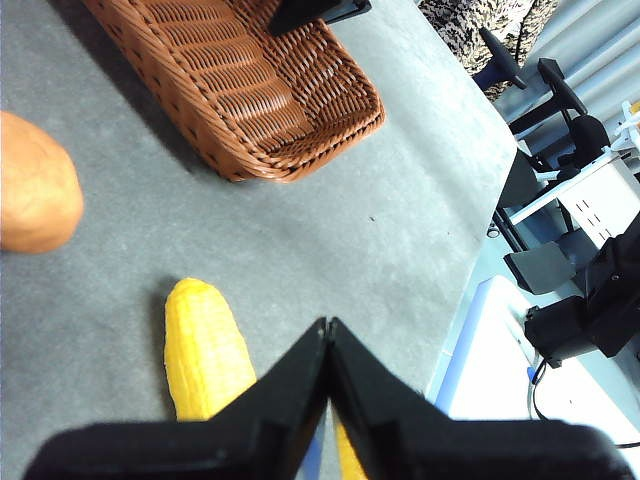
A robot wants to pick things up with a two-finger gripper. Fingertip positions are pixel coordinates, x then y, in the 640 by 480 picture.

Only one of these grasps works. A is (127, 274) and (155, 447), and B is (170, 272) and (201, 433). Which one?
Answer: B

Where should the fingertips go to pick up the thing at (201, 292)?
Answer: [[173, 274], [210, 423]]

